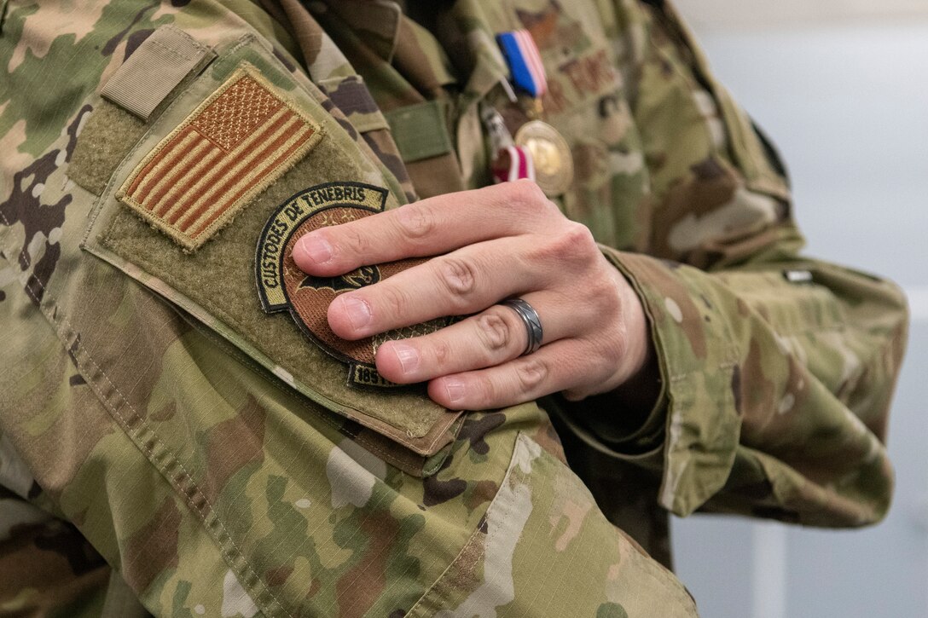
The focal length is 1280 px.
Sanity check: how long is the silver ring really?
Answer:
0.9 inches
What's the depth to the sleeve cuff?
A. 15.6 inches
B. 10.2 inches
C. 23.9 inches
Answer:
C. 23.9 inches
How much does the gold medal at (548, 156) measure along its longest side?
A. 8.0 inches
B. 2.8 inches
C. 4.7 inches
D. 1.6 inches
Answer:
D. 1.6 inches
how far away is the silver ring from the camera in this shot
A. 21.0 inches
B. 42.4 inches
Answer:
A. 21.0 inches
